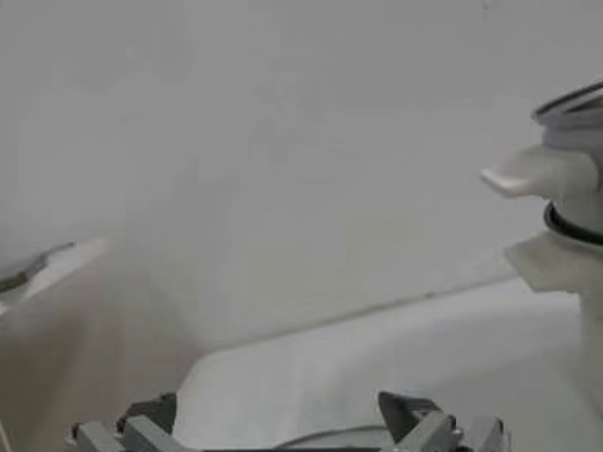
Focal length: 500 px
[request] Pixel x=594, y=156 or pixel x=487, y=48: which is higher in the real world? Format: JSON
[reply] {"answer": "pixel x=487, y=48"}
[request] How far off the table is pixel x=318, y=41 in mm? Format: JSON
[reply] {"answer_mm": 348}
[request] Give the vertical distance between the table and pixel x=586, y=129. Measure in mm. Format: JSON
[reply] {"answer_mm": 207}
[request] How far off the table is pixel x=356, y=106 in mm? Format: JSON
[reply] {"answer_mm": 262}
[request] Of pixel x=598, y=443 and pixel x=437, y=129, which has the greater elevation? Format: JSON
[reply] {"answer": "pixel x=437, y=129"}
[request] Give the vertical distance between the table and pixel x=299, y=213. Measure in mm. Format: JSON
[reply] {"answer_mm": 155}
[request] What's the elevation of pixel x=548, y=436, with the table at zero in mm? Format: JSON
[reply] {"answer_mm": 0}
